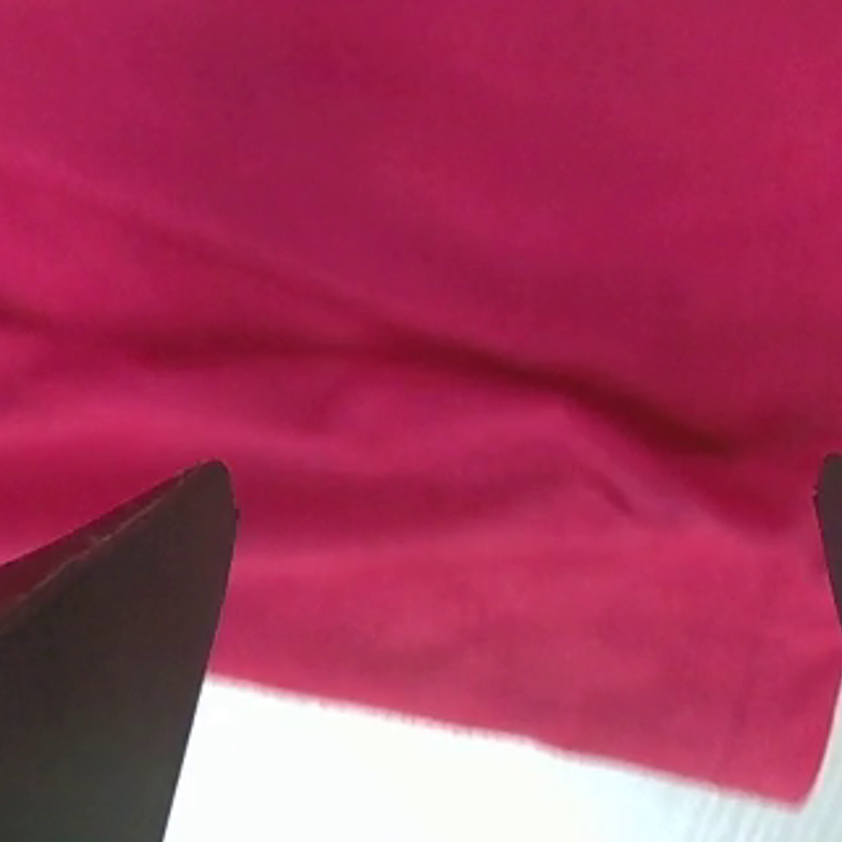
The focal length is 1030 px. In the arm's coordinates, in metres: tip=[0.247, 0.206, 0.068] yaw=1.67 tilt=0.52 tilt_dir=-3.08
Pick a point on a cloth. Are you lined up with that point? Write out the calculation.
Cloth: pixel (515, 135)
Where the gripper would land: (522, 359)
Offset right in the picture ≈ -0.001 m
Offset up in the picture ≈ 0.043 m
Picture right, in the arm's axes = (cos(yaw), sin(yaw)) = (cos(1.67), sin(1.67)) = (-0.099, 0.995)
Picture up, in the arm's axes = (-sin(yaw), cos(yaw)) = (-0.995, -0.099)
Move = offset right · picture right + offset up · picture up = -0.001 · (-0.099, 0.995) + 0.043 · (-0.995, -0.099) = (-0.043, -0.005) m
Target = tip + move = (0.247, 0.206) + (-0.043, -0.005) = (0.204, 0.201) m
Length of the move = √((-0.043)² + (-0.005)²) = 0.043 m
Lined up (within 0.02 m)? 0.043 ≥ 0.02, so no
